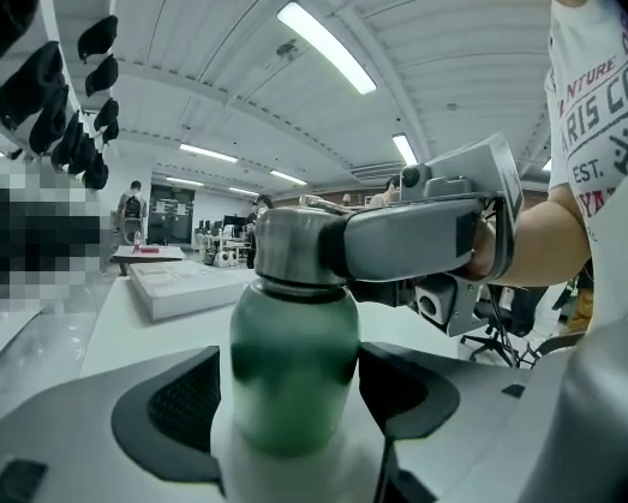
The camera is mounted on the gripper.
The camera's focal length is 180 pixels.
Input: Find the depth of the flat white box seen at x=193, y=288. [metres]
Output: 0.236 m.
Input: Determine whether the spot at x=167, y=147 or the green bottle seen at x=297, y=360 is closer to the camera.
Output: The green bottle seen at x=297, y=360.
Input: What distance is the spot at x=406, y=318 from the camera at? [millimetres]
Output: 318 mm.
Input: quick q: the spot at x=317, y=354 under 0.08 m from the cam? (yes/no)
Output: Yes.
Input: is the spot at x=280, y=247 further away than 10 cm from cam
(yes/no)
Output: No.
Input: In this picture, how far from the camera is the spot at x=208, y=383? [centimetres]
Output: 5.7 cm.
